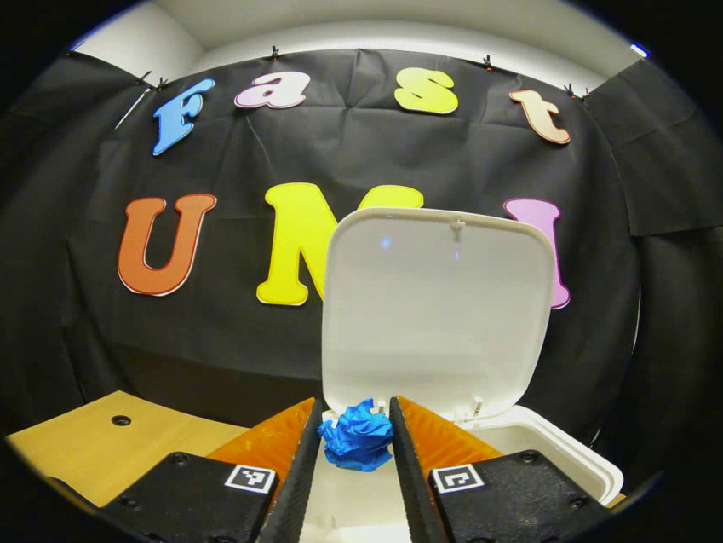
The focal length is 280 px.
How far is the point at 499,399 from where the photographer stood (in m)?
0.19

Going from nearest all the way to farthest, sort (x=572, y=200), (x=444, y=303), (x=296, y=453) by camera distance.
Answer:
1. (x=296, y=453)
2. (x=444, y=303)
3. (x=572, y=200)

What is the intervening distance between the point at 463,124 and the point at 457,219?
58.8 cm

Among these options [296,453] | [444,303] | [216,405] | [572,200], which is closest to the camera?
[296,453]

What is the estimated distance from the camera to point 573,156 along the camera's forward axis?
0.56 m

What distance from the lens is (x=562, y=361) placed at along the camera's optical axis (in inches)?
20.14

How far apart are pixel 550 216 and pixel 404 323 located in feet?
1.82

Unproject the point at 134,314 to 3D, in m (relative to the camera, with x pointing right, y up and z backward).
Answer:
(-0.543, -0.105, -0.476)

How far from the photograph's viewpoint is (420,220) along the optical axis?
186mm

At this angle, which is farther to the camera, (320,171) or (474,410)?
(320,171)

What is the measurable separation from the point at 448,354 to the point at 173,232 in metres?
0.64

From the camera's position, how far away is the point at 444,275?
18.9 centimetres

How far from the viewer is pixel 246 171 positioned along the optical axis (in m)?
0.56

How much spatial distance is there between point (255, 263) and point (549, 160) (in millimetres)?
798

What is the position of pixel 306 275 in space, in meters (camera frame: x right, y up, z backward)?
(-0.106, -0.009, -0.519)

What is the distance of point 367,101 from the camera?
22.99 inches

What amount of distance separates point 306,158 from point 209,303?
41.6cm

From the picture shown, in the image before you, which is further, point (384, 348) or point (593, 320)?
point (593, 320)

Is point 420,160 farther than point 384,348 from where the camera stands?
Yes

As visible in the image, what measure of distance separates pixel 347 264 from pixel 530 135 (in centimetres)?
74.8

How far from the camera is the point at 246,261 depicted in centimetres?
52.1

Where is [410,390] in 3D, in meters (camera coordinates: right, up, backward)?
(0.039, -0.107, -0.195)

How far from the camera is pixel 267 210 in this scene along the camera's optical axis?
541 mm
